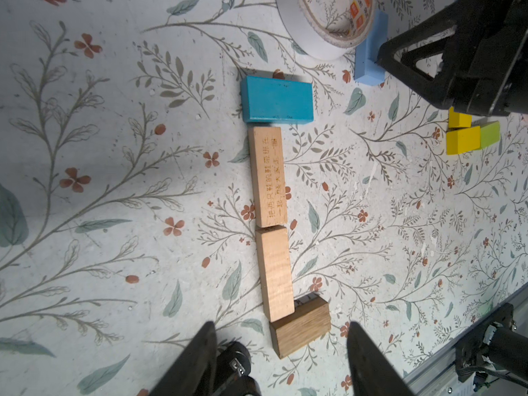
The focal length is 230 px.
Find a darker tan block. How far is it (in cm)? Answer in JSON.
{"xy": [300, 327], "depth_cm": 21.2}
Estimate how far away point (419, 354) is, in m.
0.339
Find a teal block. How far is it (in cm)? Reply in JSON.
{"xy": [276, 99], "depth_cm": 17.9}
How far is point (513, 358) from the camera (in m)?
0.378
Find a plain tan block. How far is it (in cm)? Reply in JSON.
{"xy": [275, 273], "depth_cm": 19.5}
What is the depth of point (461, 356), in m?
0.383
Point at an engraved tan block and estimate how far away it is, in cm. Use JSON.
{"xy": [268, 177], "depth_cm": 18.5}
